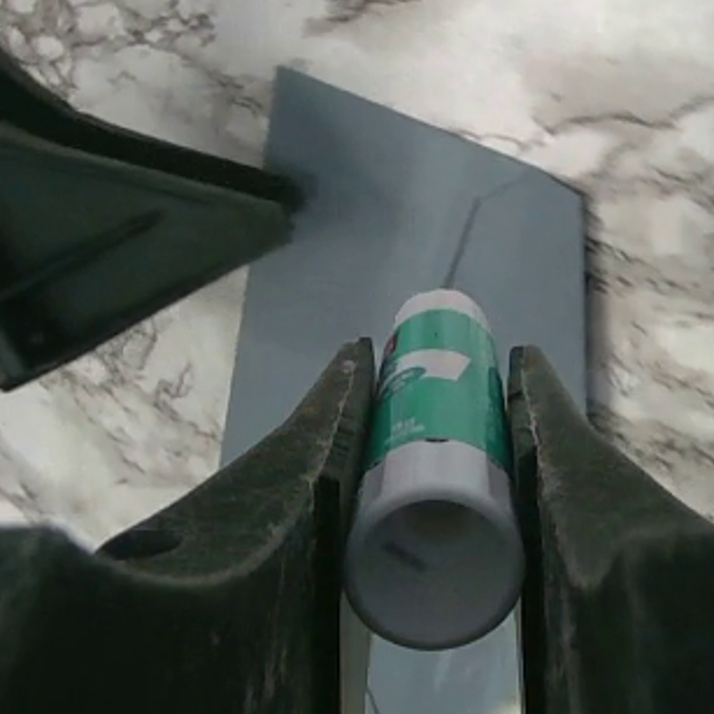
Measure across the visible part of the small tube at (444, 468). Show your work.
Actual span ≈ 1.7 cm
Endpoints: (363, 479), (508, 461)
Span in the image = √((508 - 363)² + (479 - 461)²) = 146 px
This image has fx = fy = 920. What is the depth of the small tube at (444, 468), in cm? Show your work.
Distance = focal length · actual span / span in the image = 920 · 1.7 / 146 = 10.7 cm
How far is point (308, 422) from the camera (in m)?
0.109
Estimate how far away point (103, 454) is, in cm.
42.8
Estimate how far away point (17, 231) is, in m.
0.241
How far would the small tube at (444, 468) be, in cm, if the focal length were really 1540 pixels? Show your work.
Distance = focal length · actual span / span in the image = 1540 · 1.7 / 146 = 17.9 cm
